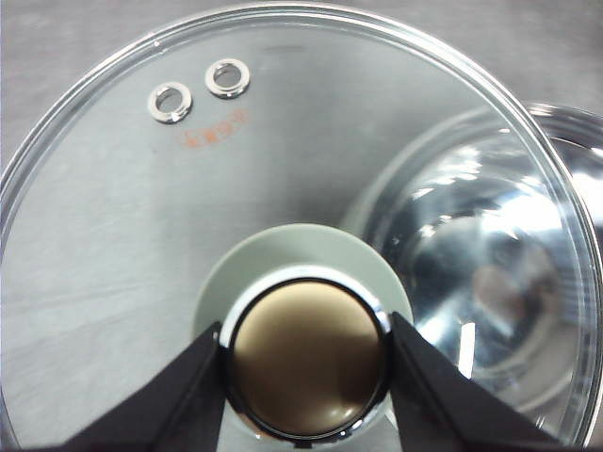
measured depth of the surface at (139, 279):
38.8 centimeters
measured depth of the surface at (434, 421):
6.8 centimeters
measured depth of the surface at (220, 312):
10.5 centimeters
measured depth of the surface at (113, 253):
39.1 centimeters
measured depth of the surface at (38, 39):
42.6 centimeters
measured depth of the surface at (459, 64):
16.7 centimeters
